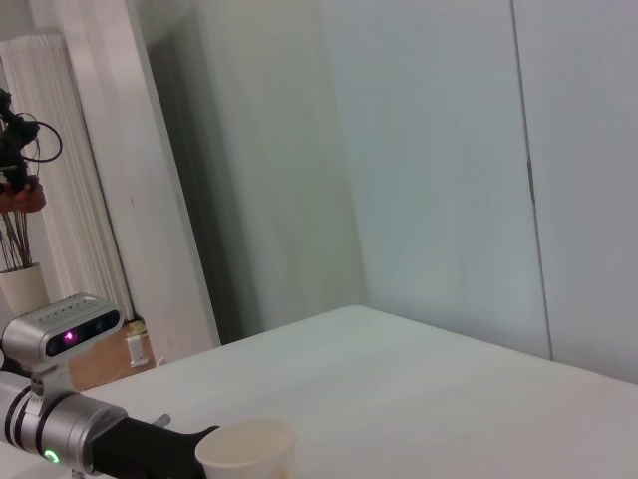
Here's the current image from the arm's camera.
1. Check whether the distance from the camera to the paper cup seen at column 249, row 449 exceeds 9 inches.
Yes.
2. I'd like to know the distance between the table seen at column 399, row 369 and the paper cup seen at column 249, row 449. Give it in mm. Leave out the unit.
330
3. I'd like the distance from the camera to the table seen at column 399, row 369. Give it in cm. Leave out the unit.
75.0
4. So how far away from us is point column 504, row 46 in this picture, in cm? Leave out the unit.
67.7
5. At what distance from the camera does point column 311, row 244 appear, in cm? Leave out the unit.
154.3
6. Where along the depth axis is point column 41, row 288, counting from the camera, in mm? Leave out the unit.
4157
